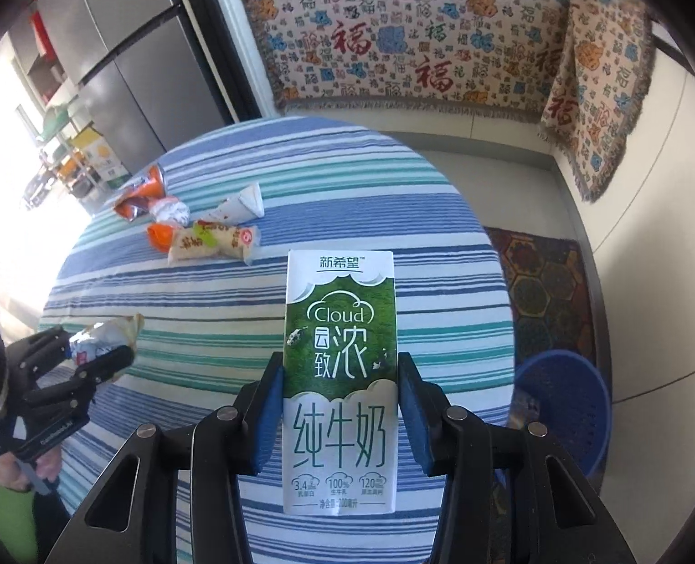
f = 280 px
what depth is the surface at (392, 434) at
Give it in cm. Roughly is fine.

10 cm

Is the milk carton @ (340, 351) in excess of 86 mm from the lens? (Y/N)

Y

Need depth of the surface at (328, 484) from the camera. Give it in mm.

89 mm

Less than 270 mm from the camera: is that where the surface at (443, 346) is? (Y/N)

Y

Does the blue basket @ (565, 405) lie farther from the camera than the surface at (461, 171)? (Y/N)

N

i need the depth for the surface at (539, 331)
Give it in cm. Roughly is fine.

60 cm

